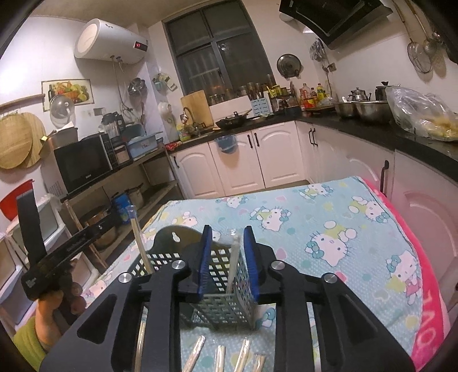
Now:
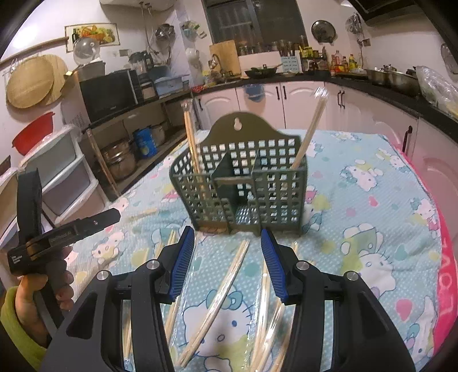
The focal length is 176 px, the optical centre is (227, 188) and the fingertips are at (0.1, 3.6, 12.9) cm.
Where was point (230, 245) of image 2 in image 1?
[189, 340]
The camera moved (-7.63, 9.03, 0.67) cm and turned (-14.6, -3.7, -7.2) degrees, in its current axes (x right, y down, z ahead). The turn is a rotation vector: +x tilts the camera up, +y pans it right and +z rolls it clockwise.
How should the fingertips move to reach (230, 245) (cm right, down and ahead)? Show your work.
Match in image 1: (189, 340)
Lens distortion: too large to triangulate
Estimated depth ≈ 24.6 cm
Right of the camera ≈ 0.4 cm
Down from the camera ≈ 8.2 cm
From the fingertips = (right, down, depth) − fingertips = (0.4, 8.2, 24.6) − (0.1, 3.6, 12.9) = (0.3, 4.6, 11.7) cm
Would the fingertips close on that exact spot? no
